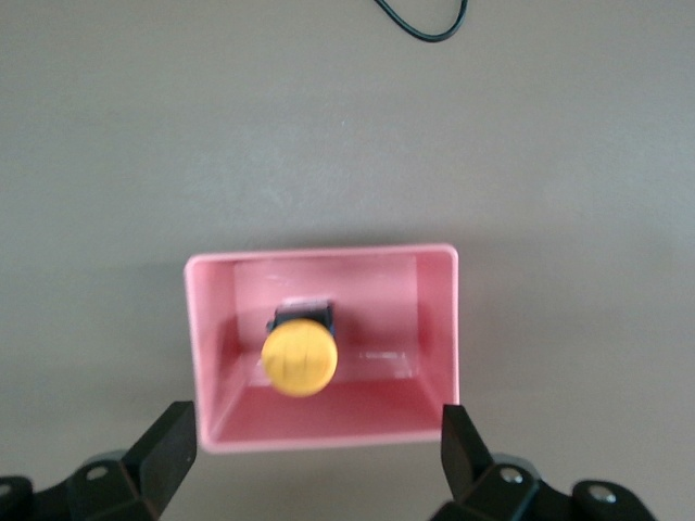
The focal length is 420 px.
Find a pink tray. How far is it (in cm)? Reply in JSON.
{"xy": [392, 293], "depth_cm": 29.6}
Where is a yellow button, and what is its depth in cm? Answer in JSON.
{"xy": [300, 353], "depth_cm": 21.5}
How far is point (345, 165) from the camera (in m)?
0.288
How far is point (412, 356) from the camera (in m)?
0.303
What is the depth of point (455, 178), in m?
0.293
